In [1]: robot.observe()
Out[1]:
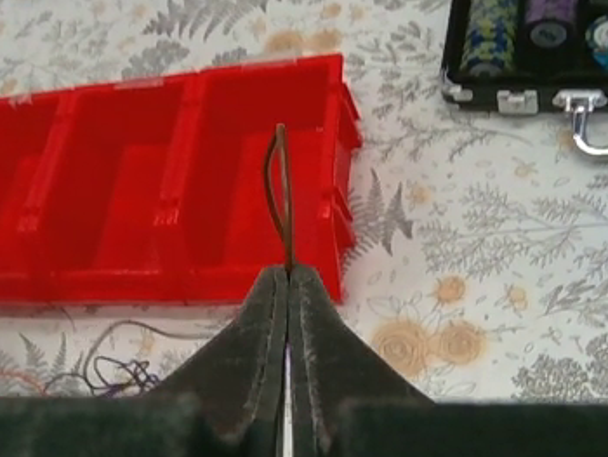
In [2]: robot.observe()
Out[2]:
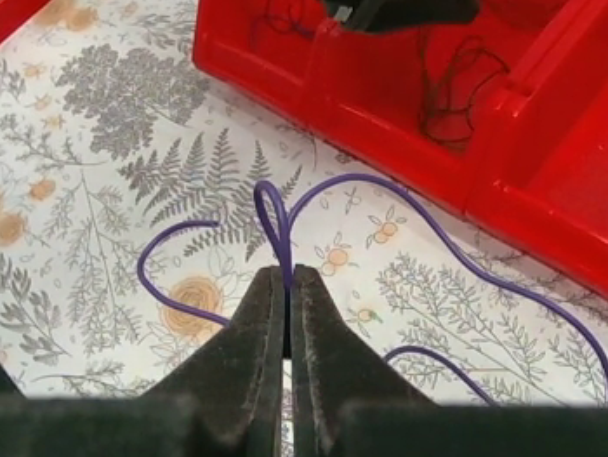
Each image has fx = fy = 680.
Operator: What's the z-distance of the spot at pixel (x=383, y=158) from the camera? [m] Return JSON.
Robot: {"answer_m": 0.415}
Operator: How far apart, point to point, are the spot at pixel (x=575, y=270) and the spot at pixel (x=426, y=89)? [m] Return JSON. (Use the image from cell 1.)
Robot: {"answer_m": 0.195}
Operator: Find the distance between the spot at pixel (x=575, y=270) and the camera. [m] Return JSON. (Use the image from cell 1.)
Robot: {"answer_m": 0.462}
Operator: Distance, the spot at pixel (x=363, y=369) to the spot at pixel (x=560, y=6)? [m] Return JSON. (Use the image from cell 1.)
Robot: {"answer_m": 0.494}
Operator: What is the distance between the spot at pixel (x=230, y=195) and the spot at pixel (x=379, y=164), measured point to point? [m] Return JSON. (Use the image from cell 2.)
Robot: {"answer_m": 0.113}
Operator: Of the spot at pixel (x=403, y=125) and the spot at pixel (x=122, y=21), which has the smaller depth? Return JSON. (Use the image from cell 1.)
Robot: {"answer": "spot at pixel (x=403, y=125)"}
